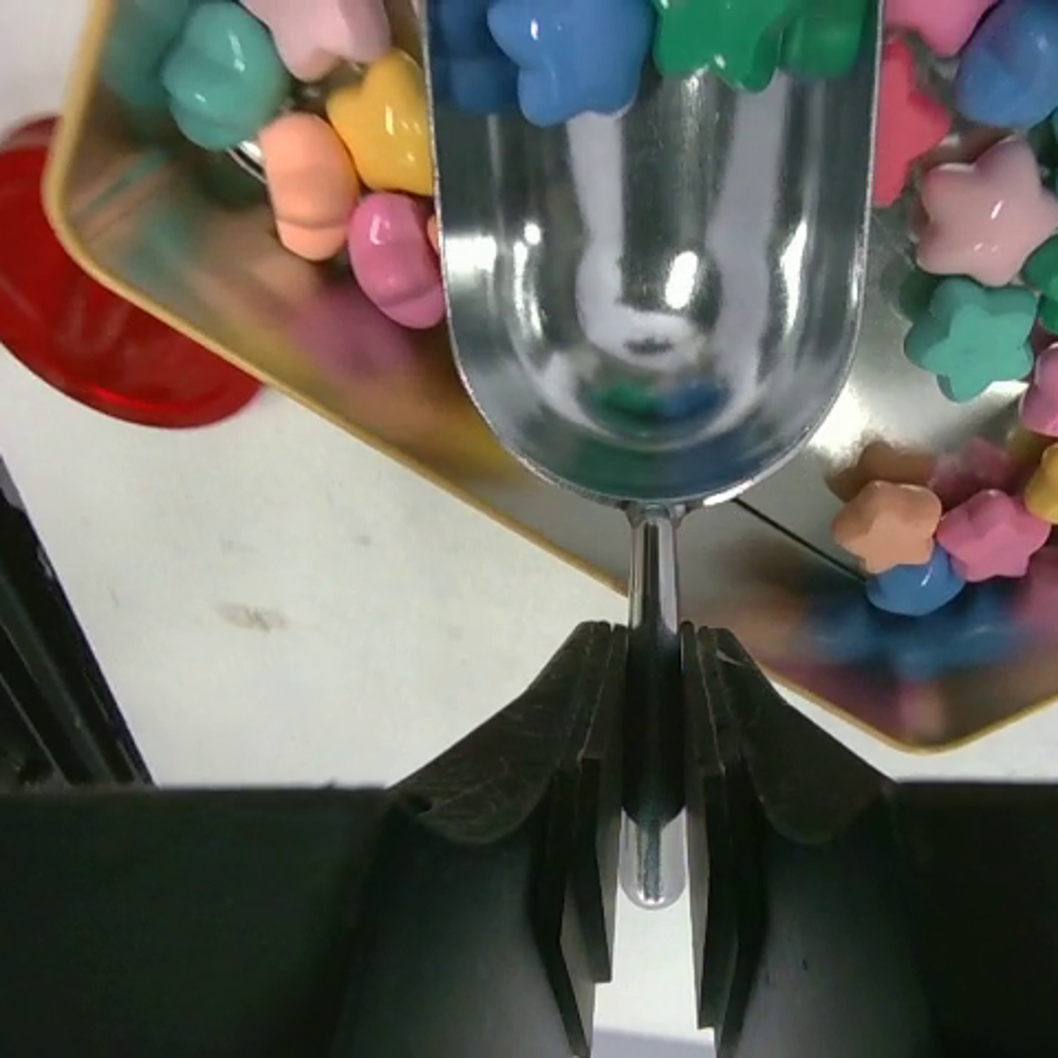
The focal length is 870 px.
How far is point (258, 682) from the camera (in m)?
0.279
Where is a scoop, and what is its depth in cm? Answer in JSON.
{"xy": [655, 263], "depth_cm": 11.9}
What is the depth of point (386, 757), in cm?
30.3
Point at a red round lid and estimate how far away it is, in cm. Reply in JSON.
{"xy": [102, 351], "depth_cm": 18.0}
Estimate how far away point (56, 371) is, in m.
0.182
